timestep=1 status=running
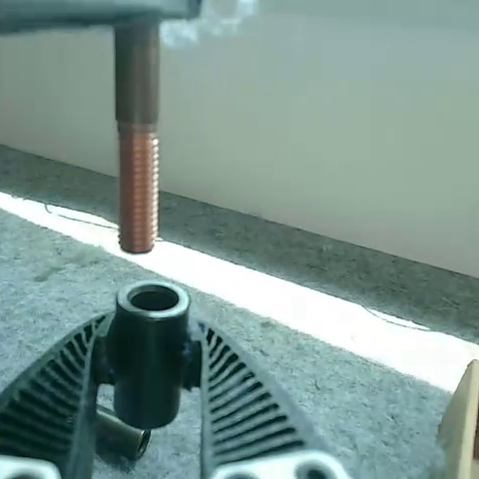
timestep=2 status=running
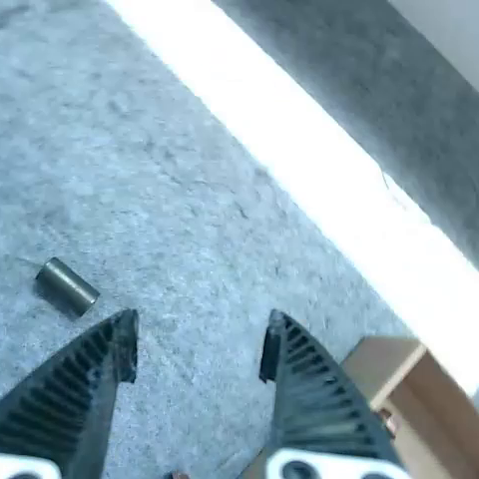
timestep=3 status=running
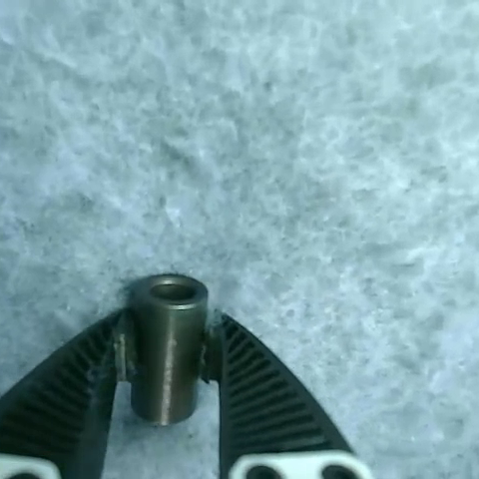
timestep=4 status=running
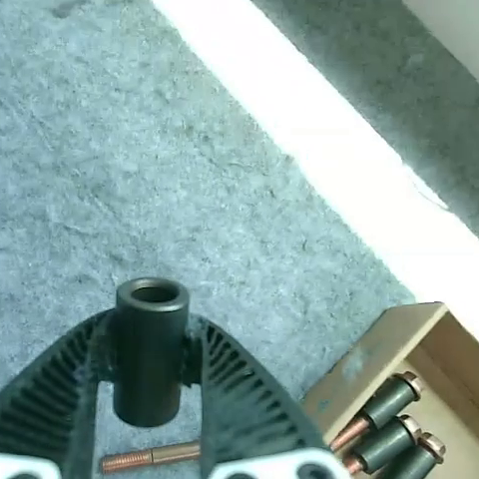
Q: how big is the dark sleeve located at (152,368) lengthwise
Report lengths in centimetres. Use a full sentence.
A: Based on the photo, the length of the dark sleeve located at (152,368) is estimated at 4 cm.
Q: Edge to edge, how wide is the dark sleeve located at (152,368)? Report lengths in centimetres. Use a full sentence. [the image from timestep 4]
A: The estimated width of the dark sleeve located at (152,368) is 2 cm.
